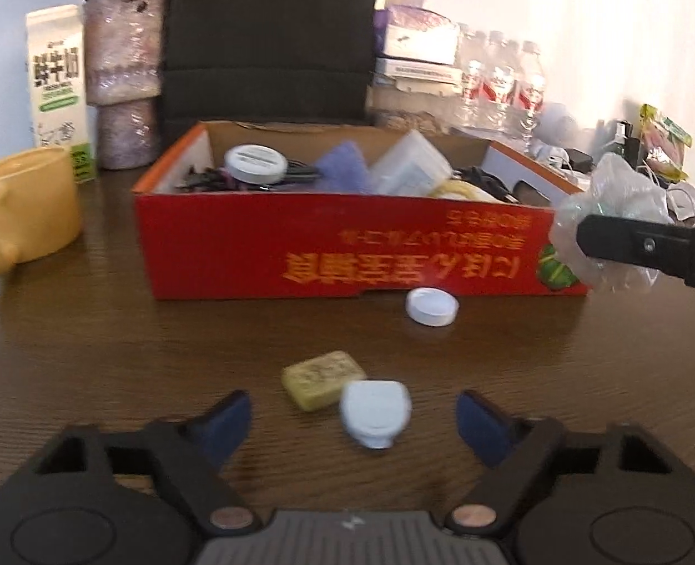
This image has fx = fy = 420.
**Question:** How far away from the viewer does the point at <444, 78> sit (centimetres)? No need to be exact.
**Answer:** 46

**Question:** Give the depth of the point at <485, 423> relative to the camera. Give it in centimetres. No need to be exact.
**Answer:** 11

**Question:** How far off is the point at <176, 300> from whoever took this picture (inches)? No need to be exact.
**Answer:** 10

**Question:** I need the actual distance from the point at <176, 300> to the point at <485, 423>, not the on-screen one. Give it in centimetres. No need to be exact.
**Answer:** 20

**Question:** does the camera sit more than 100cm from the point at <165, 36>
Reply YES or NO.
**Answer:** NO.

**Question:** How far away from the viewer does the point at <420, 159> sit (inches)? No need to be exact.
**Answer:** 11

